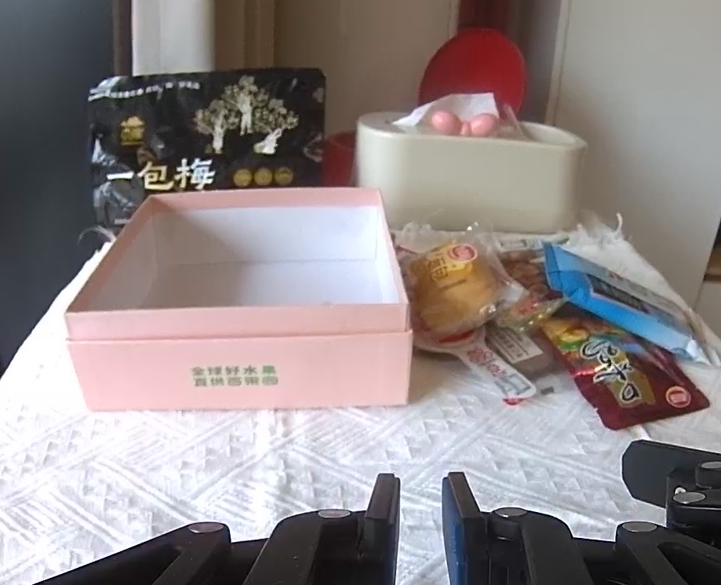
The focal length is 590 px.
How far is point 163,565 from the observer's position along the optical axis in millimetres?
82

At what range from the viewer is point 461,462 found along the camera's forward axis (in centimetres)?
30.0

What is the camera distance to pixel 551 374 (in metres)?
0.362

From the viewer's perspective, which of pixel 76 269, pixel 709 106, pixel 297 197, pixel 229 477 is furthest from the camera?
pixel 709 106

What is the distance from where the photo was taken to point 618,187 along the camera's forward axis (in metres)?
1.111

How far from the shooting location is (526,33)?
3.794 ft

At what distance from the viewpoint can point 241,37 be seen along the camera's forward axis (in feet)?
2.218

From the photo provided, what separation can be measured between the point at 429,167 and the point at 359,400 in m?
0.292

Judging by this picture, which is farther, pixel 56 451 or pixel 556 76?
pixel 556 76

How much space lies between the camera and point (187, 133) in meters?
0.537

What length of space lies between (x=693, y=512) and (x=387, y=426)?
0.232 m

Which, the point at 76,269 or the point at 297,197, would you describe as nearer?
the point at 297,197

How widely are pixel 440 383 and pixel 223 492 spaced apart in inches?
5.99

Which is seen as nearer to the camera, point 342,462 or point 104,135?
point 342,462

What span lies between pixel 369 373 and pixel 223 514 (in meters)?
0.112

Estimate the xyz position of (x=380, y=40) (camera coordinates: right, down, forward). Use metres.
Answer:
(0.026, -0.410, 0.893)

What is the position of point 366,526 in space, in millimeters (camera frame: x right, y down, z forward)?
(1, 43, 102)

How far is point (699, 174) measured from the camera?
1.076 metres

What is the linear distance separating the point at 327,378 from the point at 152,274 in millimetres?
224

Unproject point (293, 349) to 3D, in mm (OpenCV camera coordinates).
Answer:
(-36, 30, 310)

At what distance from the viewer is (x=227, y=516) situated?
10.36 inches

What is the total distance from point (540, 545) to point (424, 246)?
464mm

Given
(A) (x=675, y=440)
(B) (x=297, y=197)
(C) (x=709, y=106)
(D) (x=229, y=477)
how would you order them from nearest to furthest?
1. (D) (x=229, y=477)
2. (A) (x=675, y=440)
3. (B) (x=297, y=197)
4. (C) (x=709, y=106)
